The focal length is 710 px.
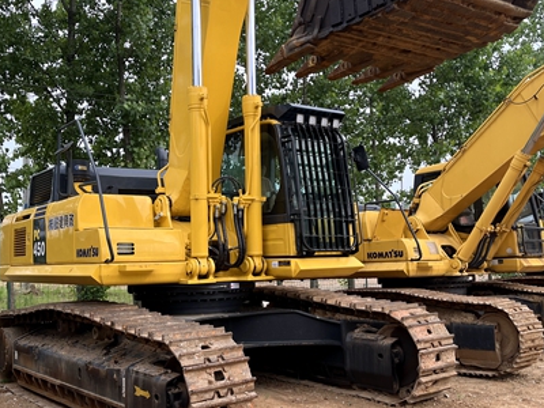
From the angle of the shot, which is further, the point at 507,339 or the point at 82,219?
the point at 507,339

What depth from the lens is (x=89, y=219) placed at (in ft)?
21.0

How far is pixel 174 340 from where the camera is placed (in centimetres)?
513

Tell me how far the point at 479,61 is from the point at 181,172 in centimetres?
1298

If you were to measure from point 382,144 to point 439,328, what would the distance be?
452 inches

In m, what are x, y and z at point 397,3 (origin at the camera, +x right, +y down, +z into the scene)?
(0.95, -1.52, 5.36)

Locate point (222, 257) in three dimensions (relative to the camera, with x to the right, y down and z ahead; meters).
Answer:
(-0.45, 0.49, 6.43)

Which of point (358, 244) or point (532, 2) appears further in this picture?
point (358, 244)

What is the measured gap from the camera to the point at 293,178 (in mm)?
6665

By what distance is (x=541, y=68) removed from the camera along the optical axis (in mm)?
9618

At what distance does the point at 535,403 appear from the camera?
6.83 metres

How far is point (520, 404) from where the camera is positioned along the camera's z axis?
677cm

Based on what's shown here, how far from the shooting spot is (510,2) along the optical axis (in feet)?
18.7

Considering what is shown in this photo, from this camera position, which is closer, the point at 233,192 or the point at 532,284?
the point at 233,192

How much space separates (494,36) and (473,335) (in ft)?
12.1

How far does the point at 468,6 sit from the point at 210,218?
112 inches

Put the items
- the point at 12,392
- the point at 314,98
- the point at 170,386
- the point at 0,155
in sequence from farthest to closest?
the point at 314,98 > the point at 0,155 > the point at 12,392 > the point at 170,386

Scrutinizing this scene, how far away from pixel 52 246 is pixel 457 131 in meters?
13.1

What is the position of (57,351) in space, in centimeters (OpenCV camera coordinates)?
(-202, 139, 669)

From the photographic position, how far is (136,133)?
39.2ft

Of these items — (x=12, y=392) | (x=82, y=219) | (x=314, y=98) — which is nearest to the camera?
(x=82, y=219)

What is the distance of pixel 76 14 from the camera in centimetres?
1229

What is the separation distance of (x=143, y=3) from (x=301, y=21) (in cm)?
652
